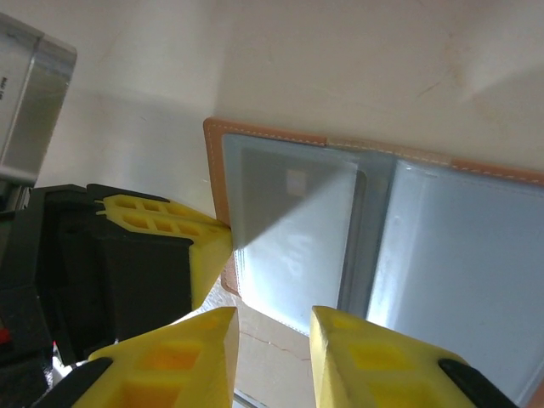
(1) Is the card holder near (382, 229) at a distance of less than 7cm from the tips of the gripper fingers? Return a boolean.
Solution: True
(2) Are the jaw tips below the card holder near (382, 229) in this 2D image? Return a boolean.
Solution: True
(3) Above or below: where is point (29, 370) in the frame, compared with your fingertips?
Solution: Below
